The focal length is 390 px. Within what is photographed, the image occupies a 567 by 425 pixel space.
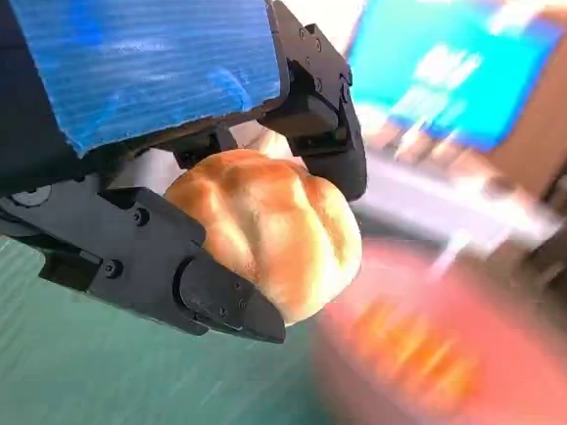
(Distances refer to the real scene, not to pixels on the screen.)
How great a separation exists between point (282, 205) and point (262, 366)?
20.5 cm

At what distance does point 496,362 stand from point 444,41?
1.019 metres

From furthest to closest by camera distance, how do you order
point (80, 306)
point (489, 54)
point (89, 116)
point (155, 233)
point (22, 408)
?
1. point (489, 54)
2. point (80, 306)
3. point (22, 408)
4. point (155, 233)
5. point (89, 116)

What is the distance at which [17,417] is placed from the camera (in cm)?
20.5

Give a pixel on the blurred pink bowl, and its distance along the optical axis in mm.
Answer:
[526,404], 264 mm

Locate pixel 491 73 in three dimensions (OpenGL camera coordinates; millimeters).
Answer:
(613, 409, -1114)

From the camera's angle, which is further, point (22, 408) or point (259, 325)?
point (22, 408)

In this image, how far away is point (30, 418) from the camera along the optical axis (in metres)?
0.207

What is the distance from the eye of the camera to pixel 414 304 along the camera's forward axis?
35.0 centimetres

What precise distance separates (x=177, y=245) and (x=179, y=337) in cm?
22.9

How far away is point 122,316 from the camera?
0.294m

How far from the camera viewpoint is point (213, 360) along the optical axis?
0.286m

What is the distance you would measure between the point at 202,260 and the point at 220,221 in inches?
1.30

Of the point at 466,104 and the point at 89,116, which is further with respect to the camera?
the point at 466,104

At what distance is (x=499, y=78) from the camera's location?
1.121m

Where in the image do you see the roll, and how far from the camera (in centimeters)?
(272, 230), 13.1 centimeters

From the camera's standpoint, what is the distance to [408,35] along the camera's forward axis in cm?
106.0

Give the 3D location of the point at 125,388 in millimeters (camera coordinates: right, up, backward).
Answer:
(-99, -111, -241)

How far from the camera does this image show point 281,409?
26.8 centimetres
